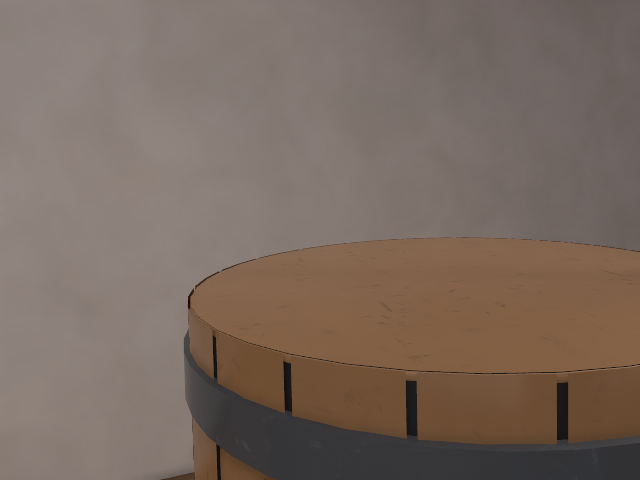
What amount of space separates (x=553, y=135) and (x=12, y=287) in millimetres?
2185

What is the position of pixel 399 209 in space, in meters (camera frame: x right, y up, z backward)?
(0.318, 0.122, -2.038)

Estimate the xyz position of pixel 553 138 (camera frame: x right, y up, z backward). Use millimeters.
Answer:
(1026, 446, -2239)

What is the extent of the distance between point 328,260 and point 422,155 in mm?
1688

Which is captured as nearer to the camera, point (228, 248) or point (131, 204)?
point (131, 204)

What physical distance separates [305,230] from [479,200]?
2.548 feet

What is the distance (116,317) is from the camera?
1739 mm

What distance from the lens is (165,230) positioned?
5.765ft

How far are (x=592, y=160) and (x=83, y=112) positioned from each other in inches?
83.36

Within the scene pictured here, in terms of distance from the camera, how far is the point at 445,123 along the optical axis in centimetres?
205.8

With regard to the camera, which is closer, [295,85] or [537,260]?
[537,260]

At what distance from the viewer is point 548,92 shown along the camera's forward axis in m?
2.20

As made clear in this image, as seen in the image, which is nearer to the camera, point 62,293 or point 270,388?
point 270,388

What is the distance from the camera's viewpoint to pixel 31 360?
5.479 ft

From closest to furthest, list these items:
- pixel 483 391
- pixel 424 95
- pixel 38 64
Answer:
pixel 483 391, pixel 38 64, pixel 424 95

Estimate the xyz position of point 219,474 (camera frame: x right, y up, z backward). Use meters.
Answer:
(-0.055, -0.128, -0.278)

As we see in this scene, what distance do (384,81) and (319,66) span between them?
0.27 metres

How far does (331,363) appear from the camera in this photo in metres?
0.21

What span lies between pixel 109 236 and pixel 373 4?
1.27m

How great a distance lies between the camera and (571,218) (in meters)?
2.33

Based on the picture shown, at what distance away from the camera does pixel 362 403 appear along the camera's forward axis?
0.684 ft

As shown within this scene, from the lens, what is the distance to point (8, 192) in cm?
159.1

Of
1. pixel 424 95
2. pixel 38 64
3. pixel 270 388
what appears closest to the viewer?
pixel 270 388
